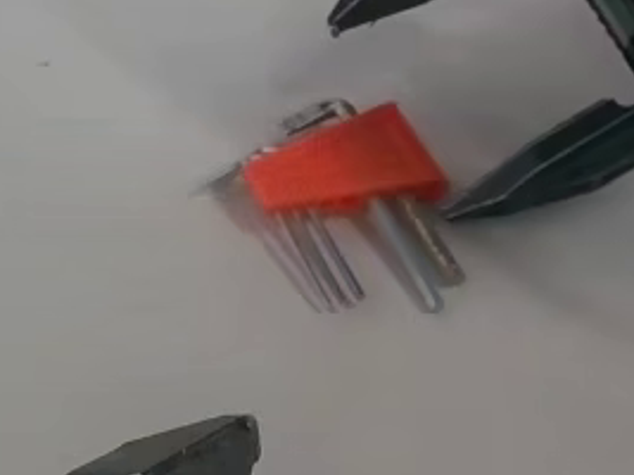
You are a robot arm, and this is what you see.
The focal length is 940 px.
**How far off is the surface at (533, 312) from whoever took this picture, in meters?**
About 0.236 meters.

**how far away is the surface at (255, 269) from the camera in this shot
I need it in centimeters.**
Somewhere near 24.5 centimeters.

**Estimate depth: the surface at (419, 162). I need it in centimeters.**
It's roughly 25.3 centimeters from the lens.

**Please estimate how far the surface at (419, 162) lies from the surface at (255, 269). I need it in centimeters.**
roughly 5.1 centimeters

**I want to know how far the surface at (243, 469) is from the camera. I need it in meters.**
It's roughly 0.100 meters from the lens.

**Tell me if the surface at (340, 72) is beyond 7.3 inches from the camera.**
yes

